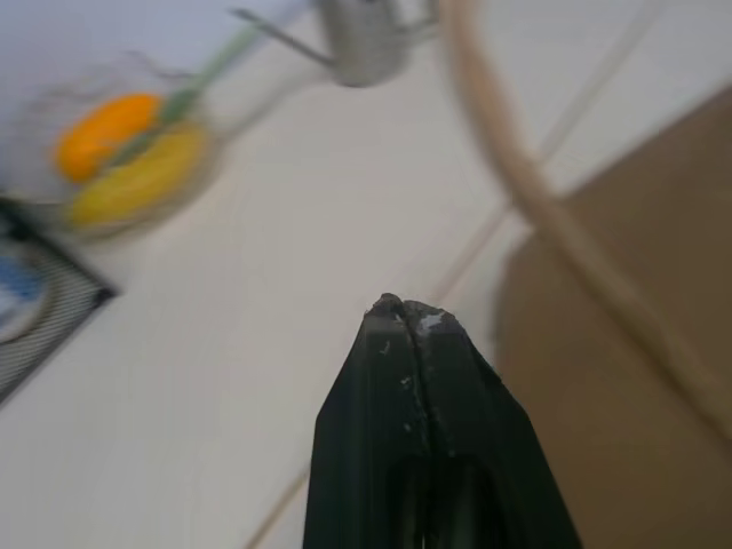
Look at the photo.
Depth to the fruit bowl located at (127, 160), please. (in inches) 15.1 in.
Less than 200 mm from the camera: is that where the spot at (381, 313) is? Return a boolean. true
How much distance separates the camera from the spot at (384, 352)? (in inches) 2.8 in, roughly.
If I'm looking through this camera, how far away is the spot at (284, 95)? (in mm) The spot at (284, 95) sits about 462 mm away.
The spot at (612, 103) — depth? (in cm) Roughly 32.7 cm.
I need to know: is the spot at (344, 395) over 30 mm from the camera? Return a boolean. true
